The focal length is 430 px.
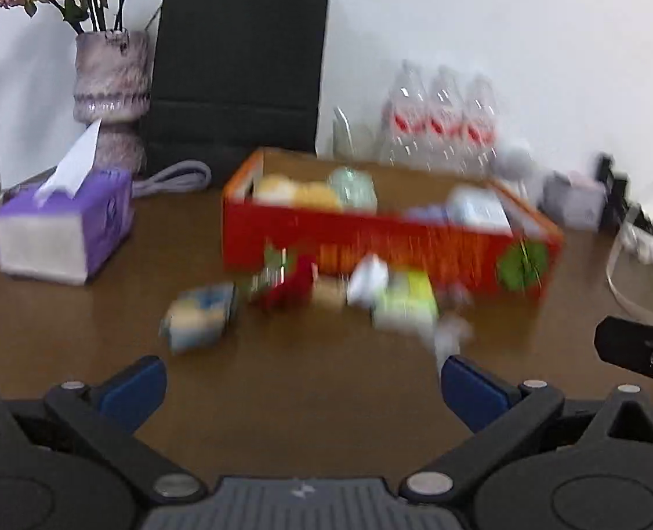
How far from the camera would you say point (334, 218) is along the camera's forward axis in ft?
1.195

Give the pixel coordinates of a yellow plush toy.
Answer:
[300, 194]

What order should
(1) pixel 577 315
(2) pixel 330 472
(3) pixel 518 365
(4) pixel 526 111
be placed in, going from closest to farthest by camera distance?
(2) pixel 330 472
(3) pixel 518 365
(1) pixel 577 315
(4) pixel 526 111

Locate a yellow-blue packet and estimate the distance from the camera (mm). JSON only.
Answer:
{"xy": [199, 317], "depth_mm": 278}

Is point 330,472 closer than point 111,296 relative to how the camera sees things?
Yes

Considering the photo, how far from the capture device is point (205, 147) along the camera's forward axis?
23.67 inches

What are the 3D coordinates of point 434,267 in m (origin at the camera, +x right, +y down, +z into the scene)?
(0.099, 0.002, 0.389)

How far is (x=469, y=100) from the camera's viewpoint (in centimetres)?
66.2

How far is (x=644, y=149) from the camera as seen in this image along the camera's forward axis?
715 millimetres

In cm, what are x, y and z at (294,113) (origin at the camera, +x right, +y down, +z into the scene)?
(-4.4, -21.4, 58.8)

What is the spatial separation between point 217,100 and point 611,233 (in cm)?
71.4

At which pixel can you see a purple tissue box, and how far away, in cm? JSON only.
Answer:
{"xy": [66, 229], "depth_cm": 31.0}

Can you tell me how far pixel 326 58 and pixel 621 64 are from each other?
593 mm

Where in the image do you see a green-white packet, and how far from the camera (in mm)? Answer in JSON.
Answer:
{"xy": [402, 304], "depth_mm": 333}

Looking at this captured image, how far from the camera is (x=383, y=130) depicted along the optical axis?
2.238 feet

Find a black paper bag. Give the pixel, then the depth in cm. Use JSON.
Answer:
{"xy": [240, 73], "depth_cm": 56.4}

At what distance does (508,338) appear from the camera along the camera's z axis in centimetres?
33.8

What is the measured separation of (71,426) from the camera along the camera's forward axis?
71 millimetres

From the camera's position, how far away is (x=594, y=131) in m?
0.704

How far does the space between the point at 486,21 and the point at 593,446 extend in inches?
29.76

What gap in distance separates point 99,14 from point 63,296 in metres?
0.459

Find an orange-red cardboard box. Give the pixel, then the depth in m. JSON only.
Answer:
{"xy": [388, 244], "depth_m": 0.376}

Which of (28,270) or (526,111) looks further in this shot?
(526,111)
